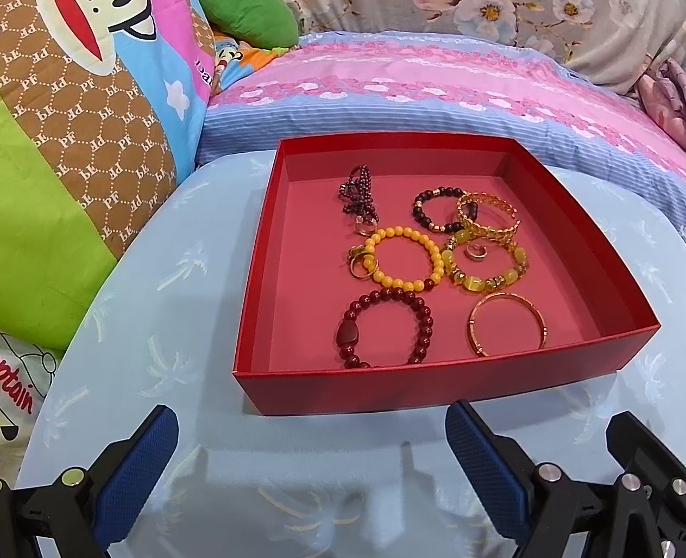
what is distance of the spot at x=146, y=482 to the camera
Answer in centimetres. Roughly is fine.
7 centimetres
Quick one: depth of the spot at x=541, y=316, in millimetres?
196 millimetres
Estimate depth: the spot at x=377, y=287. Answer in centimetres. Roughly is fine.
22 centimetres
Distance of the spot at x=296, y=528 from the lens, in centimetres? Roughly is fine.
12 centimetres
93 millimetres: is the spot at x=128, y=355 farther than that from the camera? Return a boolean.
true
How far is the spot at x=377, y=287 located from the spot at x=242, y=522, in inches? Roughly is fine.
6 inches
